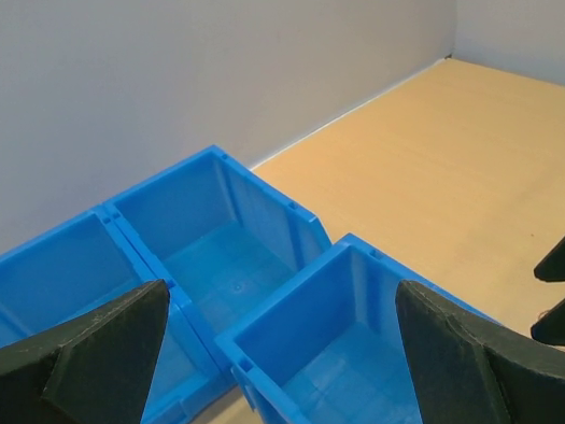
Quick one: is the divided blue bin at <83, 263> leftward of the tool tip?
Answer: Yes.
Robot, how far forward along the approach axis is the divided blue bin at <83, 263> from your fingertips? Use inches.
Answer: Approximately 8.0 inches.
